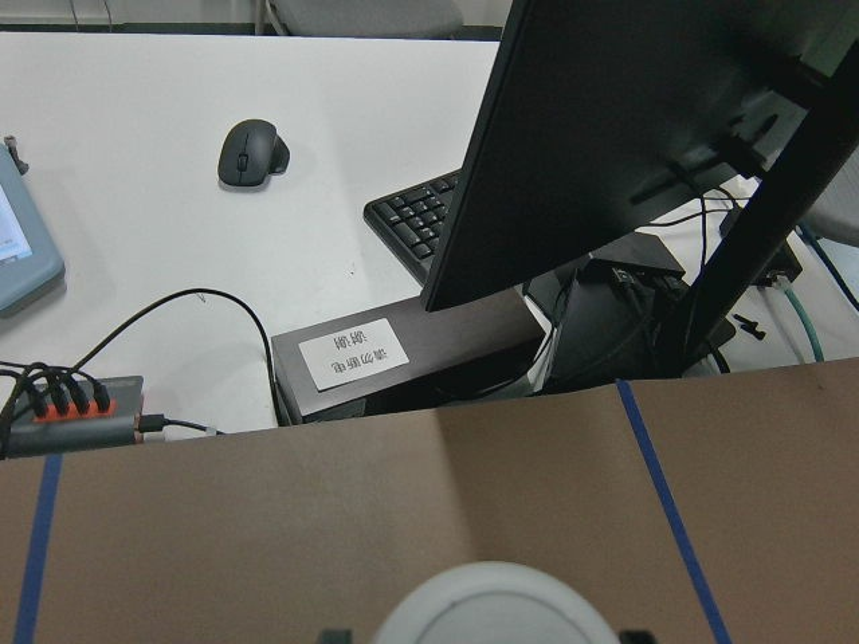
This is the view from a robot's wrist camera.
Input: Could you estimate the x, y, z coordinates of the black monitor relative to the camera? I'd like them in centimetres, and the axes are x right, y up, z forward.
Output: 11.7, 12.8, 37.5
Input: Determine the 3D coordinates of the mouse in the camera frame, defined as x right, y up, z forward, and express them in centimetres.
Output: -19.9, 18.9, 70.5
